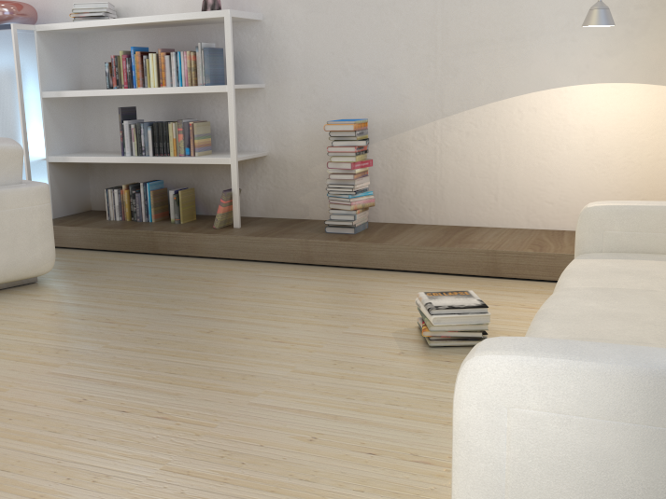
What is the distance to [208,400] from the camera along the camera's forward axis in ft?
9.49

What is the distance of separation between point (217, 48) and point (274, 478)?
149 inches

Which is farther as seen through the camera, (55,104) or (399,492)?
(55,104)

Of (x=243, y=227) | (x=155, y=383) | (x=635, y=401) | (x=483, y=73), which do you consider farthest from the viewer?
(x=243, y=227)

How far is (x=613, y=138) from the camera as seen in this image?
4.95m

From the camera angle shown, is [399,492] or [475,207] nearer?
[399,492]

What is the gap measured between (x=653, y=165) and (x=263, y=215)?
8.36 feet

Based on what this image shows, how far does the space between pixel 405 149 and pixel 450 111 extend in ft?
1.23

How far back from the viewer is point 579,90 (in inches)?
196

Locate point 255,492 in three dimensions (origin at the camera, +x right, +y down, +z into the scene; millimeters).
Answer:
(-211, 663, 2226)

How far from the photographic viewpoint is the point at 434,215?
5.44 metres

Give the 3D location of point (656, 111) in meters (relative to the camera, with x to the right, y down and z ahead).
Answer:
(1.82, -0.78, 4.84)

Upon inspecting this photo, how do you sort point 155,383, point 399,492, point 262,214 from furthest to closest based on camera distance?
1. point 262,214
2. point 155,383
3. point 399,492

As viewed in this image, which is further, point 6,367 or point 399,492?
point 6,367

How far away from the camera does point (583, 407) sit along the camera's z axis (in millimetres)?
1563

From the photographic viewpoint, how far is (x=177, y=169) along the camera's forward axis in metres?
6.11

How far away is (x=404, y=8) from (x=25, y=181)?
2552 millimetres

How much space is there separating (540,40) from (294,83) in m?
1.61

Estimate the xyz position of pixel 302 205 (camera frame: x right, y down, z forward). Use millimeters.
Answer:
(-217, -305, 5781)

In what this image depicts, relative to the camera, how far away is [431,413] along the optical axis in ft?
9.06

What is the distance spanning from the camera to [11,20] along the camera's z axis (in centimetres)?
588

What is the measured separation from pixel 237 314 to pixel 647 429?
2671 millimetres

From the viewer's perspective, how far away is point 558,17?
4939mm
